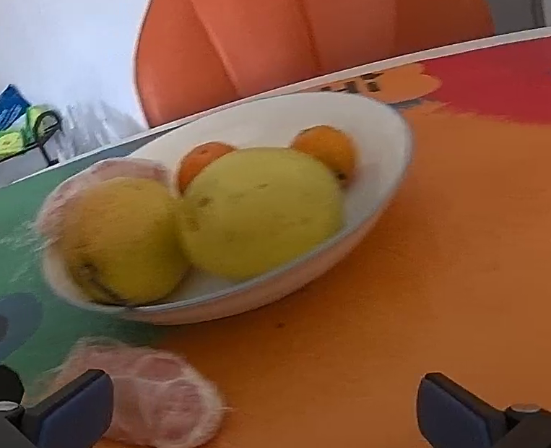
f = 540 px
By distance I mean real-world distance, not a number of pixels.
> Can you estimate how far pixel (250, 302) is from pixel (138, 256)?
5.3cm
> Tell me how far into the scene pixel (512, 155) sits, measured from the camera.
28.5cm
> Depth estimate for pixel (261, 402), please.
19.6cm
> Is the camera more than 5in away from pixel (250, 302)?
yep
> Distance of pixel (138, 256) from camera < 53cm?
yep
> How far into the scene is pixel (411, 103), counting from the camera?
38.4cm
